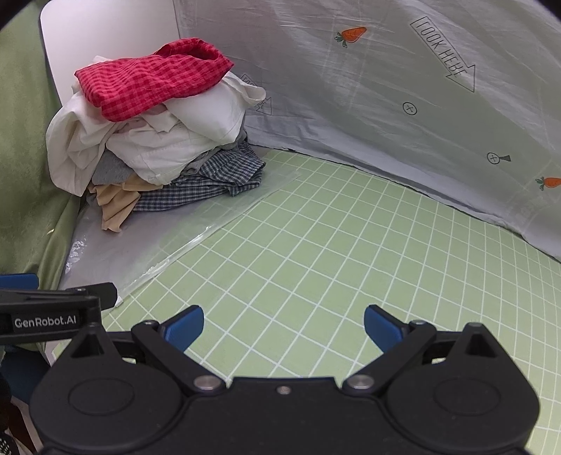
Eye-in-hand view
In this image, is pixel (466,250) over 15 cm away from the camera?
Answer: yes
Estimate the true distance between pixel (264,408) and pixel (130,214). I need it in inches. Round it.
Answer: approximately 19 in
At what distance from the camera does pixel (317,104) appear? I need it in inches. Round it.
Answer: approximately 21 in
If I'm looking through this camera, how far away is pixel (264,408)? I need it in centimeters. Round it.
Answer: approximately 5 cm
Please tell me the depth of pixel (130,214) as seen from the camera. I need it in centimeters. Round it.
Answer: approximately 43 cm
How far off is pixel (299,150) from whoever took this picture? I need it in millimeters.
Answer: approximately 574 mm
